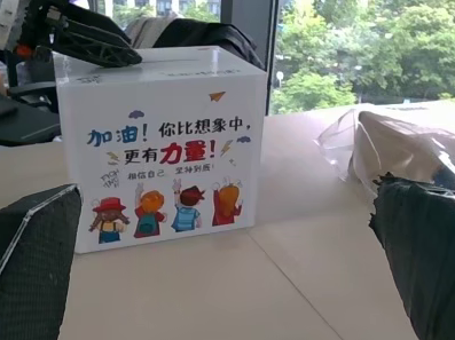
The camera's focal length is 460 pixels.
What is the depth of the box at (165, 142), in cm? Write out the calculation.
Actual size ≈ 15.2 cm
Edge pixels: (67, 154), (260, 132)
Size in pixels = √((260 − 67)² + (154 − 132)²) = 194 px
Depth = focal length × actual size ÷ size in pixels = 460 × 15.2 ÷ 194 = 36.0 cm
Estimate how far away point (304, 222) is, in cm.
42.3
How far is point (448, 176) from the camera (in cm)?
36.7
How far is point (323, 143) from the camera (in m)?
0.507
